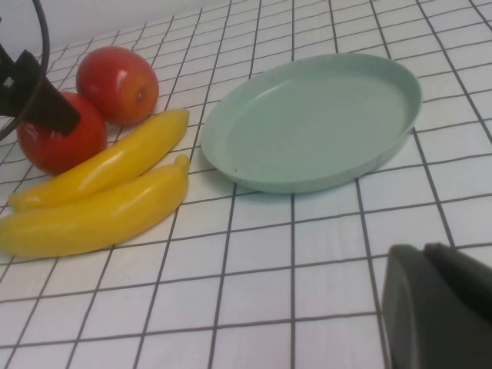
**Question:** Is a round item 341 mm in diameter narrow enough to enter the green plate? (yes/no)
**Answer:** no

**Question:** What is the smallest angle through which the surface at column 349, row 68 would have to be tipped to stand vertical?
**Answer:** around 50°

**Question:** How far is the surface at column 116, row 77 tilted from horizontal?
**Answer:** around 58°

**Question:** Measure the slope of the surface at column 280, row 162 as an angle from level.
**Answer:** around 1°

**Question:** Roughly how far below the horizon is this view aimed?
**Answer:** around 39°

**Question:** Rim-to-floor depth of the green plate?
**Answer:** around 15 mm

